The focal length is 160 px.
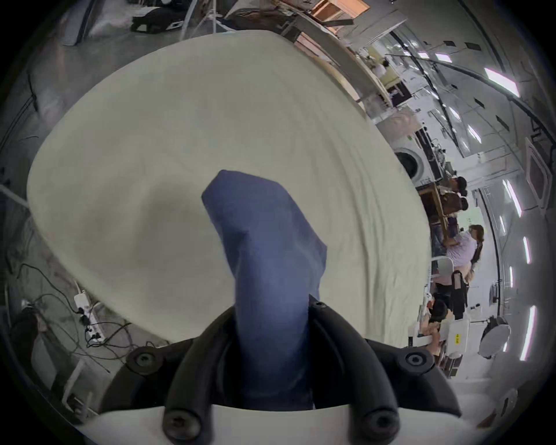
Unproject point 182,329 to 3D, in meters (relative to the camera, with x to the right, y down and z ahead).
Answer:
(-0.113, 0.126, 0.147)

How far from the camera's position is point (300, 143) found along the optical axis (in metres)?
0.311

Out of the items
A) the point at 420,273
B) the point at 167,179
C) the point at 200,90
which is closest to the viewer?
the point at 167,179

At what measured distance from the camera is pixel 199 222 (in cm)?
18.6

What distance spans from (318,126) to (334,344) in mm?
435

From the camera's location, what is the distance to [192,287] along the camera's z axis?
6.57 inches

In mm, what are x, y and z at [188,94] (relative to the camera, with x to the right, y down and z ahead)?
(-154, -219, 197)

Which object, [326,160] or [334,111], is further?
[334,111]

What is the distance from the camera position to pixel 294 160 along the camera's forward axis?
0.960 feet

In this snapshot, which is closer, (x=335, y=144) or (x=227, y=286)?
(x=227, y=286)

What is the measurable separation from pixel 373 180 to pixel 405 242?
0.341 meters

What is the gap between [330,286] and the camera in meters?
0.289

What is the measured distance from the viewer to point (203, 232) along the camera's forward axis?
0.187m

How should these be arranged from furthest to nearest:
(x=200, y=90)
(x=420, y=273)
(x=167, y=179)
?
(x=420, y=273) > (x=200, y=90) > (x=167, y=179)

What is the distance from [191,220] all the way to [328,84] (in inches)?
30.58

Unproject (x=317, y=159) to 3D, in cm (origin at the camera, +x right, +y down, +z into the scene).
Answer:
(8.3, -13.5, 33.1)

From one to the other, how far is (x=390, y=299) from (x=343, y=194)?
0.397m

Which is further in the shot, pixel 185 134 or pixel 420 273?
pixel 420 273

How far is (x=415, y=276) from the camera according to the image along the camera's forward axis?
629 millimetres

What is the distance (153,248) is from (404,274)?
2.576 feet

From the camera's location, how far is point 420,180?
1.188 metres

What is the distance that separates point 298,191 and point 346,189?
0.157 m

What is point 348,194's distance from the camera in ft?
1.215
